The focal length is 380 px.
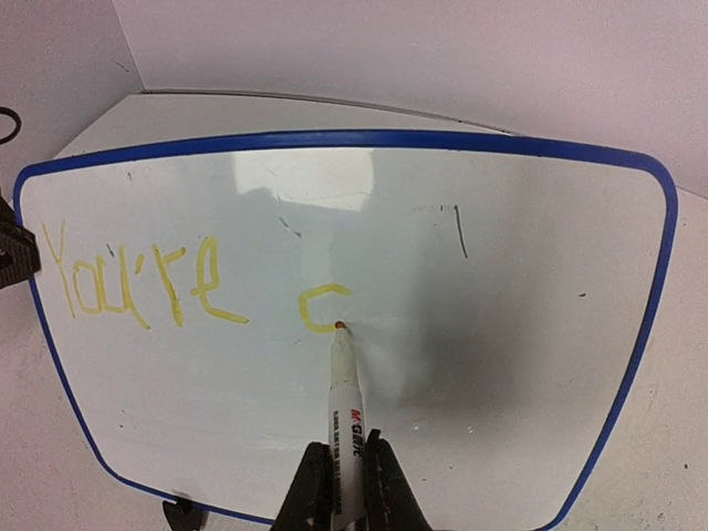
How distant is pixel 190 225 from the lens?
13.3cm

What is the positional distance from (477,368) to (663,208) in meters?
0.091

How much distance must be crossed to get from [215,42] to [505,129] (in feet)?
1.699

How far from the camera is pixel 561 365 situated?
126 mm

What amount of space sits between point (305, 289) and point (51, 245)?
135 mm

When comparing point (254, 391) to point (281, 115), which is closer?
point (254, 391)

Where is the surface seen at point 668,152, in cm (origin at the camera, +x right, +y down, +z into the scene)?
(44.1, -15.7, 37.5)

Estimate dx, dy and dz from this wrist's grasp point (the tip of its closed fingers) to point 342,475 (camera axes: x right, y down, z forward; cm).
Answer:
(-0.3, -0.4, -1.6)

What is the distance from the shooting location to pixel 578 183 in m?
0.104

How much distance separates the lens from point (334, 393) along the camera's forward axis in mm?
104

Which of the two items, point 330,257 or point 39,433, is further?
point 39,433

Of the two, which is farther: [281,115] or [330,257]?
[281,115]

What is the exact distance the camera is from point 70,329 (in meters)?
0.165

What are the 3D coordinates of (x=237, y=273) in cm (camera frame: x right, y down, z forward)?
(-4.0, 0.3, 13.6)

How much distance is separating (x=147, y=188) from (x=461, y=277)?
4.71 inches

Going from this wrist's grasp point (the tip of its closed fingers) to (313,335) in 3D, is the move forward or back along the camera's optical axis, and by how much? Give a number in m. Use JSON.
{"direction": "forward", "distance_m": 0.045}

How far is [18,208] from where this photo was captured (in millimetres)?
146

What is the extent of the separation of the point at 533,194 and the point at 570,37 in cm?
40.8

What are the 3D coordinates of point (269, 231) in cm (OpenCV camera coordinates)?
(-2.6, -1.2, 12.8)

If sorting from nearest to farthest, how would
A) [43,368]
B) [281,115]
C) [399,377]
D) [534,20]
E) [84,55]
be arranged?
[399,377]
[43,368]
[534,20]
[281,115]
[84,55]

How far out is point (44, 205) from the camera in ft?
0.469

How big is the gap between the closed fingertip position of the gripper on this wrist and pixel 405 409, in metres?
0.054

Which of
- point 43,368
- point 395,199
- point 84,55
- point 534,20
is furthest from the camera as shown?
point 84,55

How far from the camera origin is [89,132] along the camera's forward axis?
0.609 meters

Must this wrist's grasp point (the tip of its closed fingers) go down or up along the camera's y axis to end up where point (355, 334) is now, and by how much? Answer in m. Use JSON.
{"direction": "up", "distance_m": 0.027}

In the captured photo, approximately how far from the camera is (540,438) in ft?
0.456
